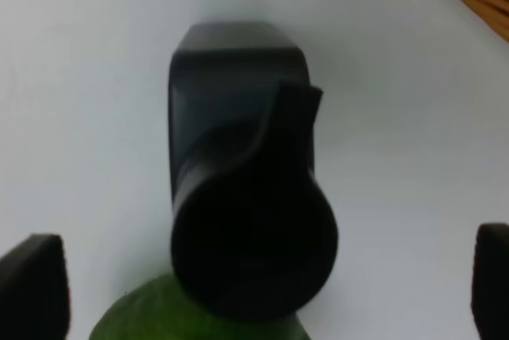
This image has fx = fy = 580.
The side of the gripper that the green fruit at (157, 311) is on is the left.
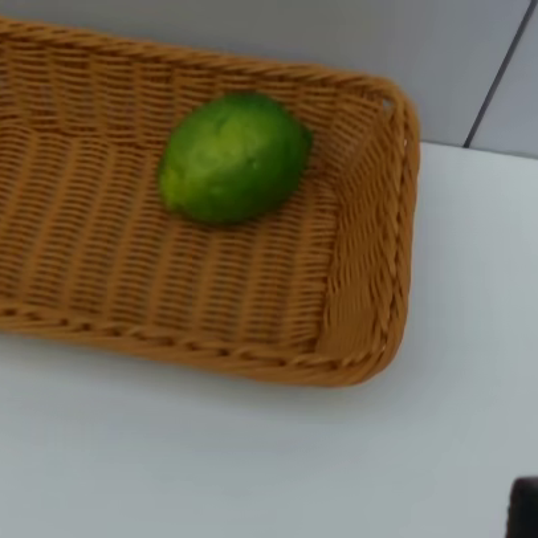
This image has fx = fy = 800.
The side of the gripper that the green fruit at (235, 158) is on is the right.
